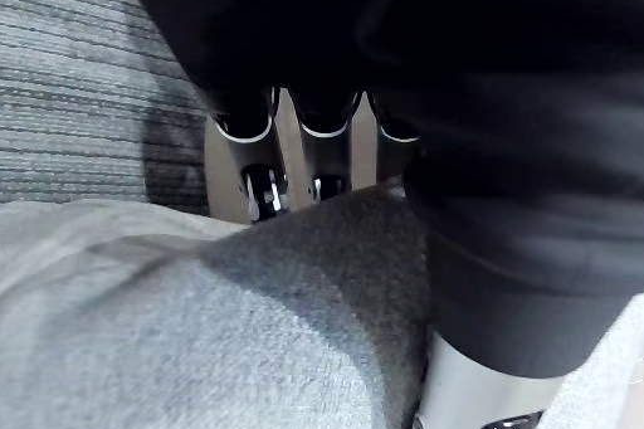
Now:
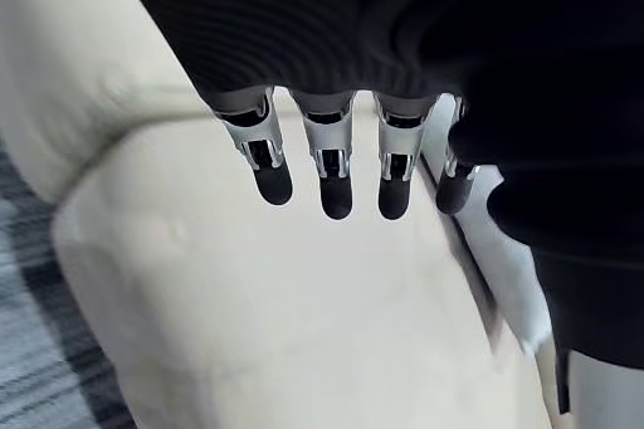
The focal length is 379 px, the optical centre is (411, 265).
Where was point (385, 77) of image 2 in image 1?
on the gripper
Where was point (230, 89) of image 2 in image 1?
on the gripper
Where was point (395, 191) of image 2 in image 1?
moved
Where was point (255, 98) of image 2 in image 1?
on the gripper
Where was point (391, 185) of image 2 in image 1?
moved
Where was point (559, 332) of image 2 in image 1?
on the gripper
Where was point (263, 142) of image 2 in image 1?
on the gripper
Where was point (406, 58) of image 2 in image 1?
on the gripper
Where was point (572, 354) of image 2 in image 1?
on the gripper
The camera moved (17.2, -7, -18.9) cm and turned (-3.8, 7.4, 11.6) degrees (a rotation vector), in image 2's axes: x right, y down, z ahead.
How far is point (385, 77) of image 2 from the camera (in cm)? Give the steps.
Match in image 1: it moves with the camera, so can't triangulate
Depth ≈ 8.2 cm
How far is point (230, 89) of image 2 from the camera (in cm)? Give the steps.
Match in image 1: it moves with the camera, so can't triangulate
Depth ≈ 9.5 cm
